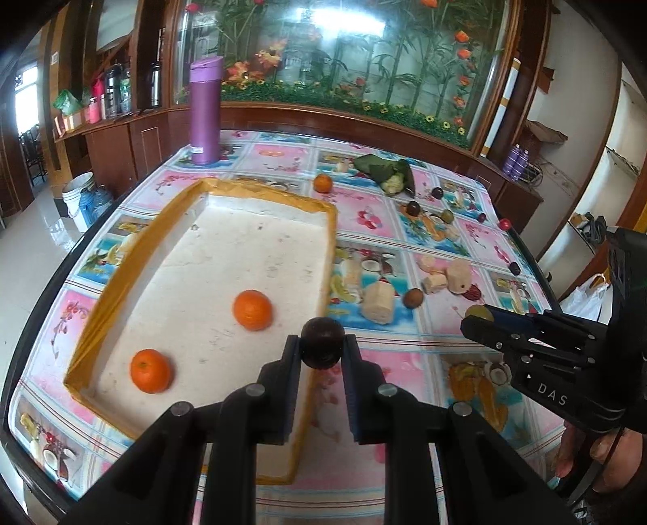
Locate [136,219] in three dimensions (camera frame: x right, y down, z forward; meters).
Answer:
(-0.268, -0.087, 0.284)

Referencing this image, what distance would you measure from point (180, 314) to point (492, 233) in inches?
22.65

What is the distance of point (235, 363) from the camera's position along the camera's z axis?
7.43 inches

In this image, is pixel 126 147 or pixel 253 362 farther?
pixel 126 147

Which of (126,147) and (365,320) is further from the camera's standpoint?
(126,147)

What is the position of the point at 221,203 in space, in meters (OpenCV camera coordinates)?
(-0.133, -0.102, 0.309)

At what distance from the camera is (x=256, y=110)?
3.364 ft

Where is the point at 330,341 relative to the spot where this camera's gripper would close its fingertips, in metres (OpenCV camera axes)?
(0.005, -0.005, -0.016)

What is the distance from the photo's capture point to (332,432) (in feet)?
0.54

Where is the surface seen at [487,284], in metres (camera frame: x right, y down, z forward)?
(0.259, 0.009, 0.319)

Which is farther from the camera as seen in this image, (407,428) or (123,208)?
(123,208)

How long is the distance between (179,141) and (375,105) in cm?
111.9

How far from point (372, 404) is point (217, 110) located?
505 millimetres

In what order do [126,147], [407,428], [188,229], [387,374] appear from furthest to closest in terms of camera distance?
[126,147]
[188,229]
[387,374]
[407,428]

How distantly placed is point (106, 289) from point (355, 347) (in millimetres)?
207

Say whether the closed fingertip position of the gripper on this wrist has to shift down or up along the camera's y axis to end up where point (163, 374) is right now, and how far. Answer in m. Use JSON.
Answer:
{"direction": "down", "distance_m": 0.037}

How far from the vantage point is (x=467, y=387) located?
0.20m

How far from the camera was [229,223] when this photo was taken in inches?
11.74

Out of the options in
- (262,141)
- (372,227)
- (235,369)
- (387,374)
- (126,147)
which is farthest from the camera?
(126,147)

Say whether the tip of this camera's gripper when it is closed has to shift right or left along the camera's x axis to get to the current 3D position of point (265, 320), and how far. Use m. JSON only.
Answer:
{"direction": "left", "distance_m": 0.044}

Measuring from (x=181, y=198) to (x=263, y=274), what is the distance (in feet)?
0.45

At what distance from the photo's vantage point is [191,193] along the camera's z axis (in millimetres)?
266

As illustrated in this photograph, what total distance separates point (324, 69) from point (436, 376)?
1.38 m

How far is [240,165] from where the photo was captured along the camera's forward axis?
429mm

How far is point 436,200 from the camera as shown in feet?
1.55

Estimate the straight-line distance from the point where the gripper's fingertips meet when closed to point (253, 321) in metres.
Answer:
0.08

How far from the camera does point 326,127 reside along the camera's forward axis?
110.9 centimetres
